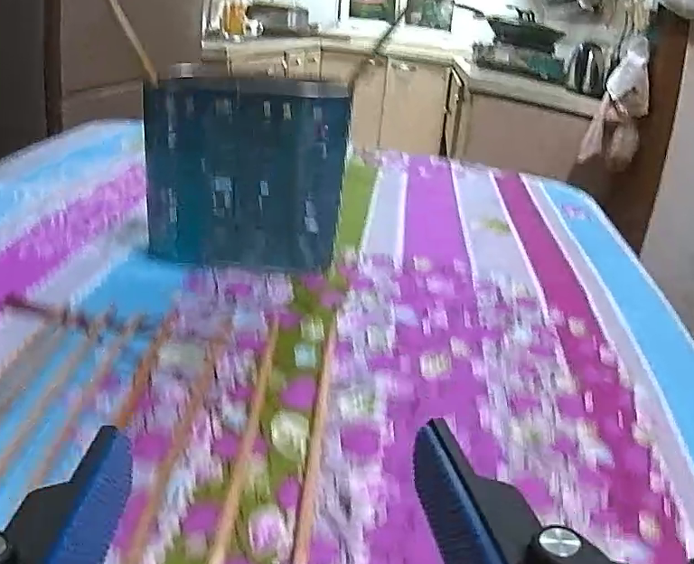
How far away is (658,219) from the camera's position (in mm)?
1452

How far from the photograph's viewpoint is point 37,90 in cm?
91.2

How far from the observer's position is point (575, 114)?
1.643m

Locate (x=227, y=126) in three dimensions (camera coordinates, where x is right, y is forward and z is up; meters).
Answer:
(-0.079, 0.361, 0.107)

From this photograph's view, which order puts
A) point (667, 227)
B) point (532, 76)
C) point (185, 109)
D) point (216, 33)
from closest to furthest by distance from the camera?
point (185, 109)
point (667, 227)
point (532, 76)
point (216, 33)

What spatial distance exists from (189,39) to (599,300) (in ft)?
4.017

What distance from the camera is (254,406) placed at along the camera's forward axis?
0.928ft

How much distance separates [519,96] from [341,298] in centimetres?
150.6

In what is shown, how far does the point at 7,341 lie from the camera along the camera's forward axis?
0.300 metres

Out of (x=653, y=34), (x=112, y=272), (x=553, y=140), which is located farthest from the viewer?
(x=553, y=140)

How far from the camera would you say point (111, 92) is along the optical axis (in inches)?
41.00

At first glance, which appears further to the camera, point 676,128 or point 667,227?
point 667,227

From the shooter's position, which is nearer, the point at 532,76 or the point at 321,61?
the point at 532,76

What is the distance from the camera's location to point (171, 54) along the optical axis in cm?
123.2

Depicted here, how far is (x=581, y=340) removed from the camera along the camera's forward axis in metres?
0.390

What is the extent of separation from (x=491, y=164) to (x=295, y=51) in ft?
4.340

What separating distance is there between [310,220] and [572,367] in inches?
8.40

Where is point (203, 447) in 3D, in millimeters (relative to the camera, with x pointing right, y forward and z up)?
(-68, 254, -80)

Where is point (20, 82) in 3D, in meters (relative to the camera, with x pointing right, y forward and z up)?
(-0.631, 0.907, 0.405)

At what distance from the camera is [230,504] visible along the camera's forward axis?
0.224 m

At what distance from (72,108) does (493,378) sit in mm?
952

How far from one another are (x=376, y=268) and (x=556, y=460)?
22.3cm
